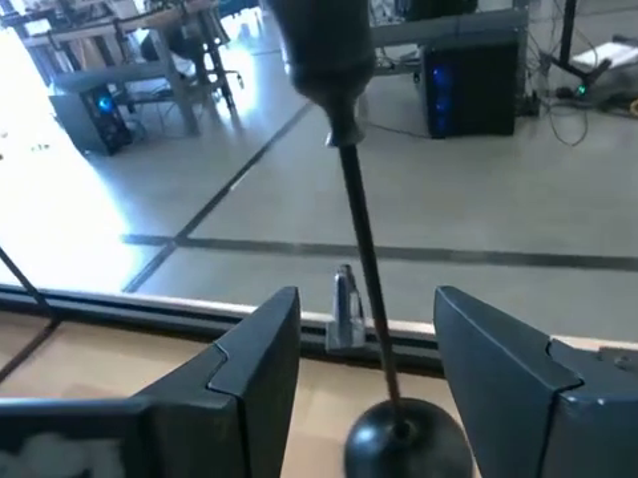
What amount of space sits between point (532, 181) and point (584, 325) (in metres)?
0.837

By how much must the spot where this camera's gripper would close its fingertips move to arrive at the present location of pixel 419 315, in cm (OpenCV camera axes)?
(31.8, 23.4, 130.9)

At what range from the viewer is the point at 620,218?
156.3 centimetres

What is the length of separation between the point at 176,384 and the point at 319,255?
1.729m

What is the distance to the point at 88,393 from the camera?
1.035ft

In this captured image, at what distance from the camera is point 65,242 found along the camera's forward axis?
2.340 m

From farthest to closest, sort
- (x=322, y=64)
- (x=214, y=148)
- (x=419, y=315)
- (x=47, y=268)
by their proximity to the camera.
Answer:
(x=214, y=148)
(x=47, y=268)
(x=419, y=315)
(x=322, y=64)

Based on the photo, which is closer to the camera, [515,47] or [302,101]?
[515,47]

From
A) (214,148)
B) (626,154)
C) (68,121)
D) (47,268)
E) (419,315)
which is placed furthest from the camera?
(68,121)

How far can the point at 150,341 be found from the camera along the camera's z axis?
13.59 inches

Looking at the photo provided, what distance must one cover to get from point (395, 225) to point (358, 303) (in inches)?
62.10

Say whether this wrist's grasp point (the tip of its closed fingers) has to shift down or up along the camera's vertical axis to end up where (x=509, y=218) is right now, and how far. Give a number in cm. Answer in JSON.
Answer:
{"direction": "up", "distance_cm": 10.1}

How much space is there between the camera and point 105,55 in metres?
3.239

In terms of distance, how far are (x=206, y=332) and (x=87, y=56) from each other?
3742 millimetres

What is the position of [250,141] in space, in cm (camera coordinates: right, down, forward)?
(-46.1, -66.5, 295.1)

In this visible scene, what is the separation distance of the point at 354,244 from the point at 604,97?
1729 mm

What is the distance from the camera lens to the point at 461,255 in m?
1.601

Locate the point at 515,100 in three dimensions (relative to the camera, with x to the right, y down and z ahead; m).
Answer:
(1.005, -0.711, 2.156)

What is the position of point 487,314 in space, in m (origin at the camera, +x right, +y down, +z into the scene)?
(0.034, 0.015, 0.086)

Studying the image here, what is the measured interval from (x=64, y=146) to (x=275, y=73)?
6.502ft

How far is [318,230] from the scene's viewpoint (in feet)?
6.349

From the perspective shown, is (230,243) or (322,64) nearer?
(322,64)

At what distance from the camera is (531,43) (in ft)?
7.710

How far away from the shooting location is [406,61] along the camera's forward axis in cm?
262.7

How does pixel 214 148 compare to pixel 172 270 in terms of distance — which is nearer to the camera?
pixel 172 270

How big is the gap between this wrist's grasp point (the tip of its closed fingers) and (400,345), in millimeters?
179

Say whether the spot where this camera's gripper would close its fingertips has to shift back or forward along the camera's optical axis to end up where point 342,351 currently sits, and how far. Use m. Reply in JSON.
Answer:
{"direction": "forward", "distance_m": 0.167}
